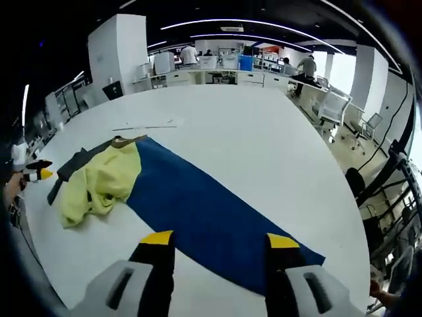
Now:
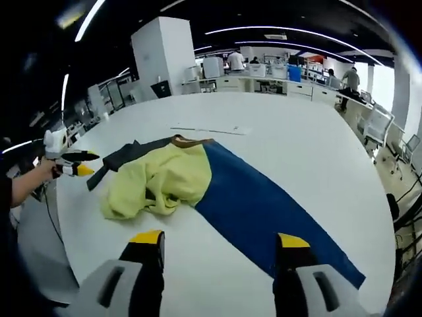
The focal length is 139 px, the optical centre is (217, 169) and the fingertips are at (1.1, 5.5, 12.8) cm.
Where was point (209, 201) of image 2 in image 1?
[138, 196]
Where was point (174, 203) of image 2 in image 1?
[109, 202]
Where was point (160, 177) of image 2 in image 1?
[93, 179]
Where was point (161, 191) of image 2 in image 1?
[95, 191]
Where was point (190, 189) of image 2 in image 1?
[118, 187]
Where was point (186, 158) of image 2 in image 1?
[121, 157]
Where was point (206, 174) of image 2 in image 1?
[134, 170]
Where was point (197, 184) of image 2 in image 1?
[125, 181]
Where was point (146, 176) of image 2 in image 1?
[86, 180]
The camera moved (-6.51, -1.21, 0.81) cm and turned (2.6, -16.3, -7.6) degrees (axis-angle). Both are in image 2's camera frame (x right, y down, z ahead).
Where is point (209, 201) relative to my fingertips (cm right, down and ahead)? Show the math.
Same point in image 1: (138, 196)
Lens distortion: too large to triangulate
Depth ≈ 23.0 cm
Right of the camera = (x - centre x) × depth / focal length = (209 - 217) × 23.0 / 139 = -1.3 cm
Down from the camera = (y - centre y) × depth / focal length = (201 - 169) × 23.0 / 139 = 5.3 cm
Offset = (right, down, depth) - fingertips = (-1.3, 5.3, 23.0) - (1.1, 5.5, 12.8) = (-2.4, -0.2, 10.2) cm
Would closing now pinch that exact spot? no
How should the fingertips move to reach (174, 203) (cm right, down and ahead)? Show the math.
Same point in image 1: (109, 202)
Lens distortion: too large to triangulate
Depth ≈ 23.0 cm
Right of the camera ≈ -7.6 cm
Down from the camera ≈ 5.9 cm
Offset = (right, down, depth) - fingertips = (-7.6, 5.9, 23.0) - (1.1, 5.5, 12.8) = (-8.7, 0.4, 10.2) cm
Would closing now pinch that exact spot? no
